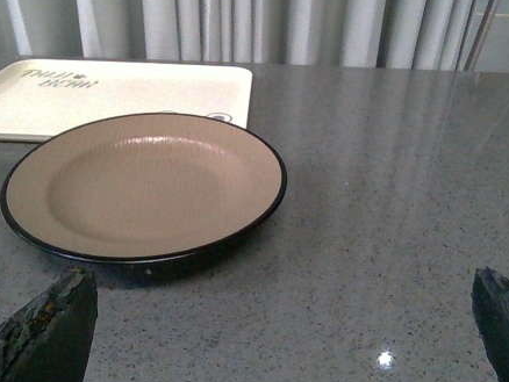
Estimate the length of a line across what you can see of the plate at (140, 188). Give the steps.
Physical size: about 21.0 cm
Edge pixels: (2, 188), (285, 188)
Apparent size = 285 - 2 = 283 px
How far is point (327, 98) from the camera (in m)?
0.655
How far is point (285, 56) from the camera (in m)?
0.810
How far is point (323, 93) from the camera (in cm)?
66.8
